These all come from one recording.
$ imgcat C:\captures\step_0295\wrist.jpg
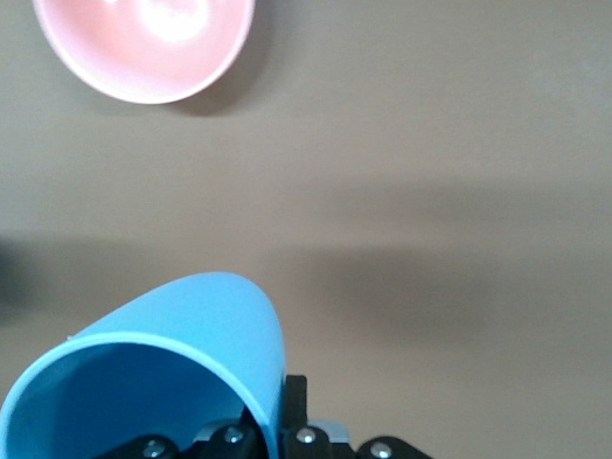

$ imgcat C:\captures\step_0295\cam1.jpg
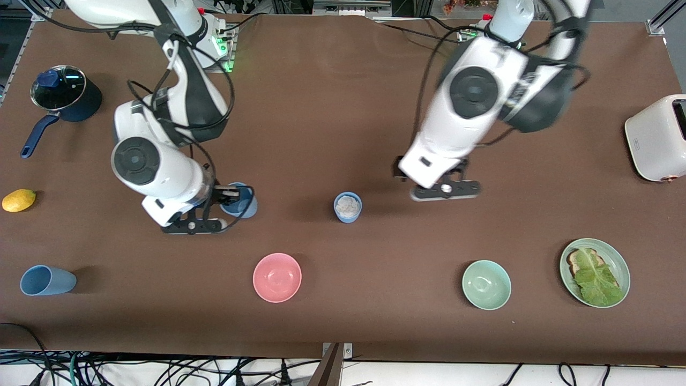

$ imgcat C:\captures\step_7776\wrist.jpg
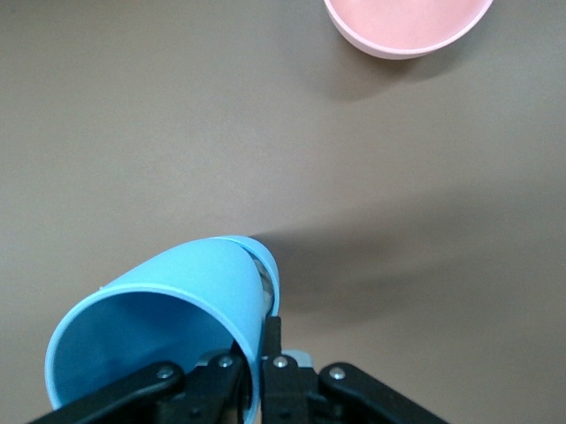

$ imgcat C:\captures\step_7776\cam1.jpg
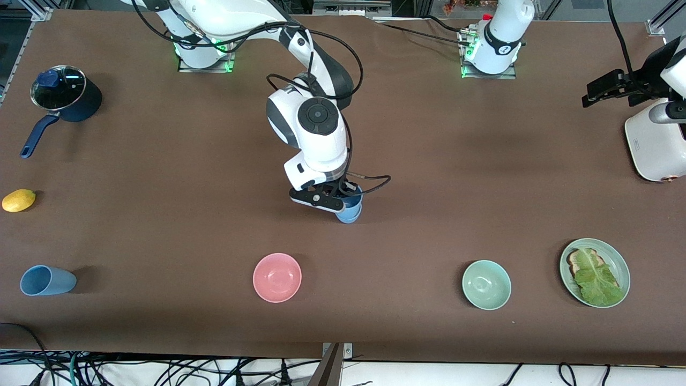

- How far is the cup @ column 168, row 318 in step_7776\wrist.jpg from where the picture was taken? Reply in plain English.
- Roughly 0.202 meters.
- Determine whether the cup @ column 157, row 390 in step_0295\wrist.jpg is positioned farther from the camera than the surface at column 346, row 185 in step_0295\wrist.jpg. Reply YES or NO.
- NO
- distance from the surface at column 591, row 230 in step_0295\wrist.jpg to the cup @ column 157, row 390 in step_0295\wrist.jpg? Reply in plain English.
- Best guess: 0.345 meters.
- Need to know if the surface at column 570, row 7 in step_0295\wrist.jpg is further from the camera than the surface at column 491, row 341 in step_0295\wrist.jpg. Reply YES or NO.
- NO
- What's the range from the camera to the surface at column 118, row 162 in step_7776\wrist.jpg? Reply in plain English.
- Depth: 0.327 meters.
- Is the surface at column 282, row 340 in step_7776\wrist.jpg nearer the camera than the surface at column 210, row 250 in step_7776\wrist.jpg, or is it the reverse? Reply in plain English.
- The closer one is the surface at column 210, row 250 in step_7776\wrist.jpg.
